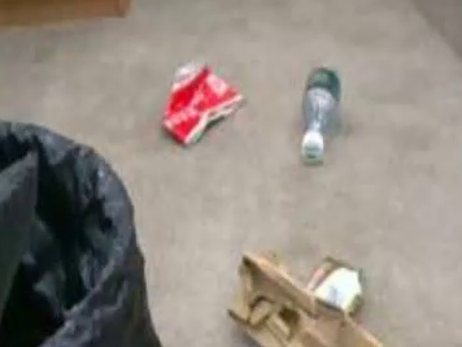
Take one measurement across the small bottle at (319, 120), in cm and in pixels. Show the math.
True size ≈ 14.4 cm
Edge pixels: (315, 164), (325, 67)
Size in pixels = sqrt((325 - 315)^2 + (164 - 67)^2) = 98 px
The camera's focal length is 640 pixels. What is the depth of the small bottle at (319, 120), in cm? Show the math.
Depth = focal length * true size / size in pixels = 640 * 14.4 / 98 = 94.0 cm
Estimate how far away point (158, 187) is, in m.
0.94
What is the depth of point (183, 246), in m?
0.83
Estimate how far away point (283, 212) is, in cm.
87.2
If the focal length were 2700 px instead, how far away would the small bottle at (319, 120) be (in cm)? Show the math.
Depth = focal length * true size / size in pixels = 2700 * 14.4 / 98 = 396.7 cm
